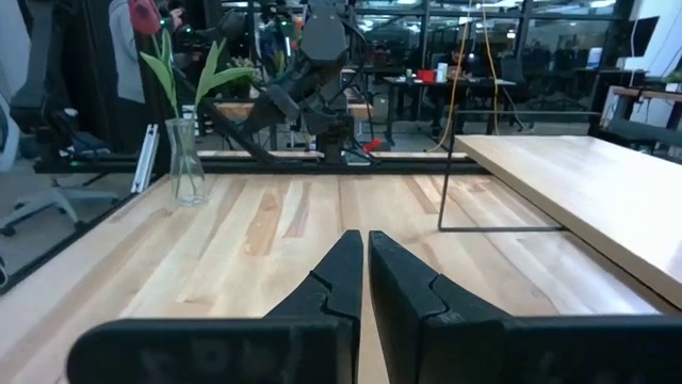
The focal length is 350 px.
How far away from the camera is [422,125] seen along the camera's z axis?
4609 mm

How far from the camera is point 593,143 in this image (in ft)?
1.444

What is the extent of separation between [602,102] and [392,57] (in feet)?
7.846

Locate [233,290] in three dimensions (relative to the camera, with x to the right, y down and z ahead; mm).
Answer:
(-117, 113, 382)

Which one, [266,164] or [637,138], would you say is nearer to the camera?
[266,164]

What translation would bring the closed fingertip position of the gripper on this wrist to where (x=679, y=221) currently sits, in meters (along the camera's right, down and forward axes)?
(0.219, 0.003, 0.121)

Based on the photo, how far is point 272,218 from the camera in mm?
553

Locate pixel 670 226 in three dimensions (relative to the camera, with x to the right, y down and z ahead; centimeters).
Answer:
(21.5, 2.5, 22.1)

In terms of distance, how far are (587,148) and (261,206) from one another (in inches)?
18.65

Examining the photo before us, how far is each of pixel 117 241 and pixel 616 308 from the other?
0.612m

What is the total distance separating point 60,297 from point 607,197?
0.526 meters

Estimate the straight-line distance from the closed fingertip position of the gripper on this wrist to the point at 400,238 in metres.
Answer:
0.399

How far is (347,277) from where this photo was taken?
0.238 ft

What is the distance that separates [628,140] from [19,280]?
3.727 meters

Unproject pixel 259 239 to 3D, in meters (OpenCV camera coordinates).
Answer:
(-0.113, 0.071, 0.490)

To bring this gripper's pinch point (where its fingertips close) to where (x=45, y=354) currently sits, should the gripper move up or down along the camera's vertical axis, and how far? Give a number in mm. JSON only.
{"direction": "down", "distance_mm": 124}

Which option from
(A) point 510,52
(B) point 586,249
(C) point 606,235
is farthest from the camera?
(A) point 510,52

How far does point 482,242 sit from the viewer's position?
1.608 ft

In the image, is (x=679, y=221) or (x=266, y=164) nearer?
(x=679, y=221)

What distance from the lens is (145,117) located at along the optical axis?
697 mm

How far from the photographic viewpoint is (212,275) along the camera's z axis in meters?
0.407

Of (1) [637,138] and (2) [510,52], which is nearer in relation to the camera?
(1) [637,138]

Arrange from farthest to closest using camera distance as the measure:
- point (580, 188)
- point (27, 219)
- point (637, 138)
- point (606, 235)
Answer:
point (637, 138) > point (27, 219) > point (580, 188) > point (606, 235)

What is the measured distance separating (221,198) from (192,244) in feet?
0.520

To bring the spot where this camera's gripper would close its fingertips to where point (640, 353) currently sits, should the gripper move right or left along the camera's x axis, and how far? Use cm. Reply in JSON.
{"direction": "right", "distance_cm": 2.1}

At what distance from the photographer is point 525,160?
365 mm

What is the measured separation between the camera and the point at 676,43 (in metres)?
3.151
